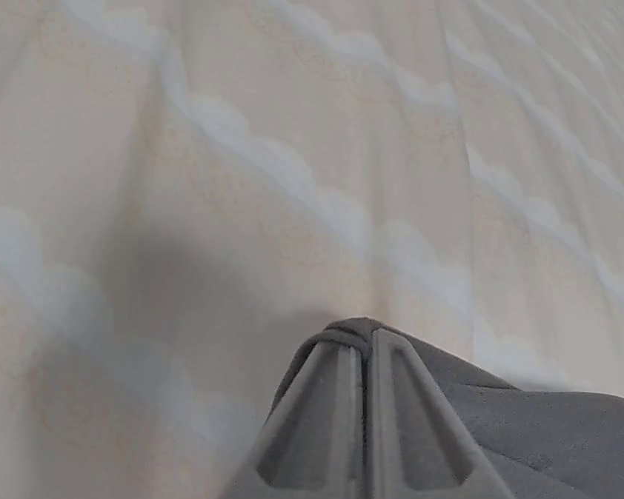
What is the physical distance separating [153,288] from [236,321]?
2.6 centimetres

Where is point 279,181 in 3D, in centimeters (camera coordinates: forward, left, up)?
(13.4, 1.2, 2.3)

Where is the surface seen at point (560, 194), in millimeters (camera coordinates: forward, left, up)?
(195, -143, 26)

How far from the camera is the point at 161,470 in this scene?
100 mm

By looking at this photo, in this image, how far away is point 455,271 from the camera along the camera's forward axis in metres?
0.149

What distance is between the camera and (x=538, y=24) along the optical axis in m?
0.253

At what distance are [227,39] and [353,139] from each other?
0.067m

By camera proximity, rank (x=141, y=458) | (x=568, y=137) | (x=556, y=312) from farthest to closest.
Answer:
(x=568, y=137), (x=556, y=312), (x=141, y=458)

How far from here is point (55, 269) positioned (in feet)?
0.326

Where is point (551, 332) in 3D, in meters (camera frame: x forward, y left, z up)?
(0.165, -0.111, -0.045)

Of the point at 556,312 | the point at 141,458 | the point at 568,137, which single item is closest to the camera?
the point at 141,458

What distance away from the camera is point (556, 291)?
17.4 centimetres

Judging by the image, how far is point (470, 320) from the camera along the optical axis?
147mm

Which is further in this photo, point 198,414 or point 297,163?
point 297,163

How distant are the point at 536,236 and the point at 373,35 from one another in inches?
5.23

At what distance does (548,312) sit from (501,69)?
0.495ft

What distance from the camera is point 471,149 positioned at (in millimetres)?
175

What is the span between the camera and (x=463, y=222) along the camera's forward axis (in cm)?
15.8

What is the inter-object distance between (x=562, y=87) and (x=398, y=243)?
21.4 centimetres

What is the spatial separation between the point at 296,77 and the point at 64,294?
0.114 meters

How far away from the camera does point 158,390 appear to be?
4.12 inches

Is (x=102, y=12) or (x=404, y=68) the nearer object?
(x=102, y=12)

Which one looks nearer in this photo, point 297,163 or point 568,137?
point 297,163
